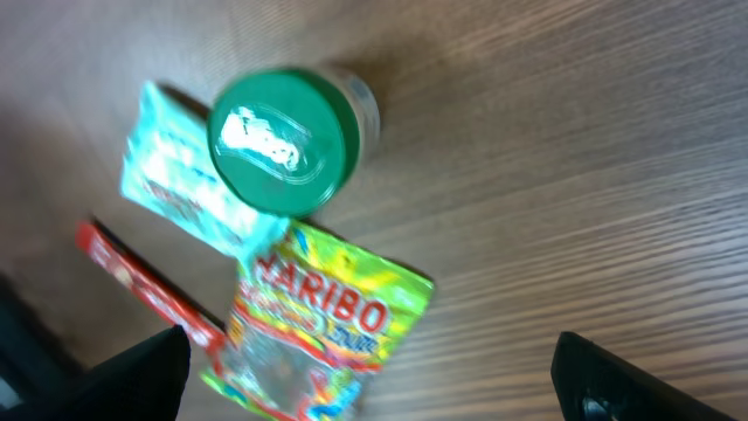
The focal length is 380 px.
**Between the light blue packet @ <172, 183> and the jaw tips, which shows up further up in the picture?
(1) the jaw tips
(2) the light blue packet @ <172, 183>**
2

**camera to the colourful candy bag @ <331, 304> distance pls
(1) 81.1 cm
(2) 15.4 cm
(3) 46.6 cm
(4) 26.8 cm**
4

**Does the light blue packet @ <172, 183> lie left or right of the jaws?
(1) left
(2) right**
1

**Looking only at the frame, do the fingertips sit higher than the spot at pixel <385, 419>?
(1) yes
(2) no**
1

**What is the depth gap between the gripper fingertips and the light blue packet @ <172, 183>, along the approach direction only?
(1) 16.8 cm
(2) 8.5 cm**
1

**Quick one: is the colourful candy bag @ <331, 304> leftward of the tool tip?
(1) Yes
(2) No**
1

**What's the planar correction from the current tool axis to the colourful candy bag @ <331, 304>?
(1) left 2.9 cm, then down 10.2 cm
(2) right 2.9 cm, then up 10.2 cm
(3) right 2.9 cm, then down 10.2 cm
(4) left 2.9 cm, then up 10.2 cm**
1

